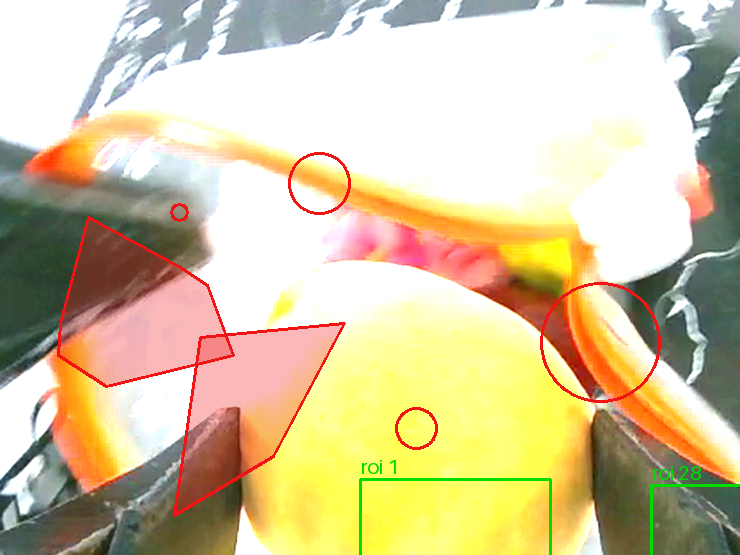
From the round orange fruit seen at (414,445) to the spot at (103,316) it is 6.9 centimeters.
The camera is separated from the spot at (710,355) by 30.0 centimeters.
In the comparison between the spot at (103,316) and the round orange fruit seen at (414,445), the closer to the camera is the round orange fruit seen at (414,445).
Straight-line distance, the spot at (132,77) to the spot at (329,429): 49.4 centimeters.
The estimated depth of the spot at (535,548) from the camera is 12.7 centimeters.
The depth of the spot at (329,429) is 12.6 centimeters.
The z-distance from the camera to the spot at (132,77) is 55.4 centimeters.
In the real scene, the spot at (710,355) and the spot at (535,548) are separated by 21.3 centimeters, point to point.
